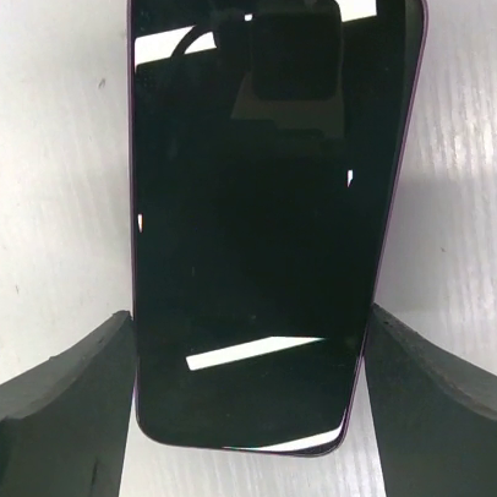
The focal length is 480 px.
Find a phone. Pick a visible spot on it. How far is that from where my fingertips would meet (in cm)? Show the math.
Where the fingertips would meet: at (252, 320), depth ≈ 14.9 cm
Phone: at (256, 209), depth ≈ 12.4 cm
Ahead = object depth - fingertip depth = 12.4 - 14.9 = -2.5 cm
Right of the fingertips ≈ 0.1 cm
Down from the fingertips ≈ -3.1 cm
Straight-line distance = √(ahead² + right² + down²) = √((-2.5)² + 0.1² + (-3.1)²) = 4.0 cm
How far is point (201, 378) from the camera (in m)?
0.14
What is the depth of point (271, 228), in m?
0.13
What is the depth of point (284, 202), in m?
0.12
